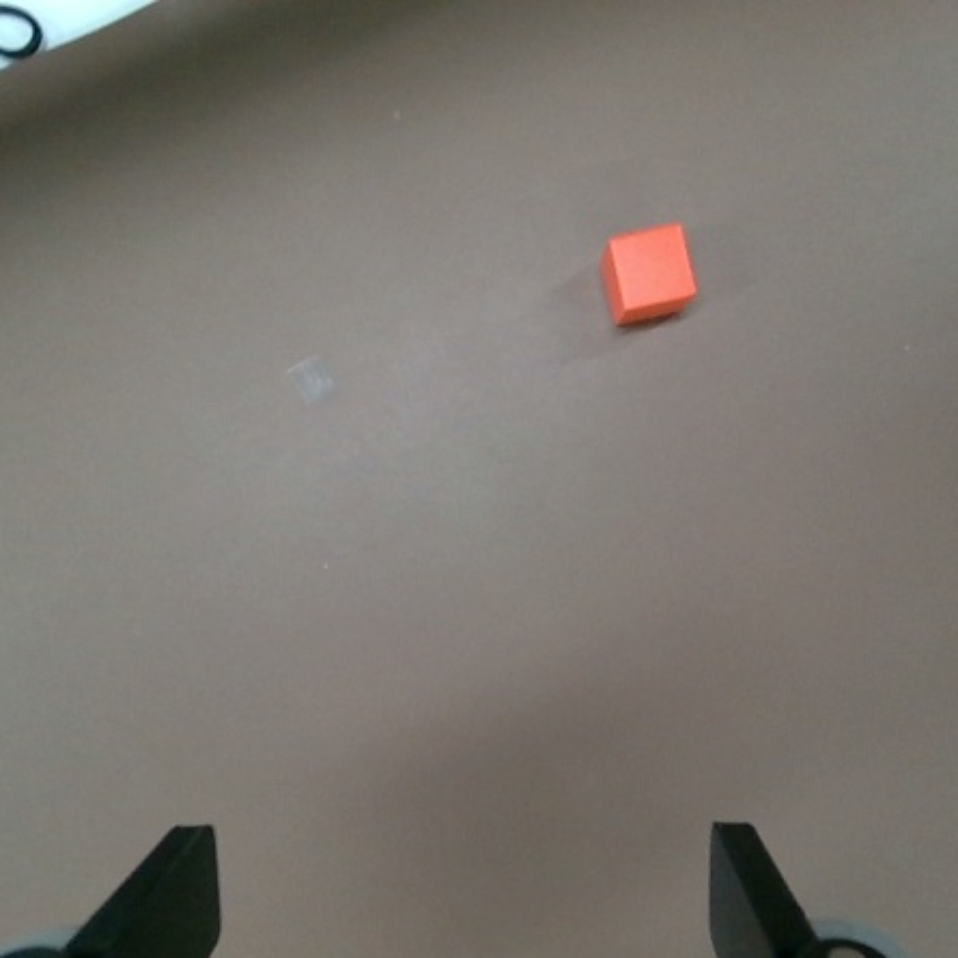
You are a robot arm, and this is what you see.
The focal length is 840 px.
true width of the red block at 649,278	5.5cm
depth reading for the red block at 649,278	53.9cm
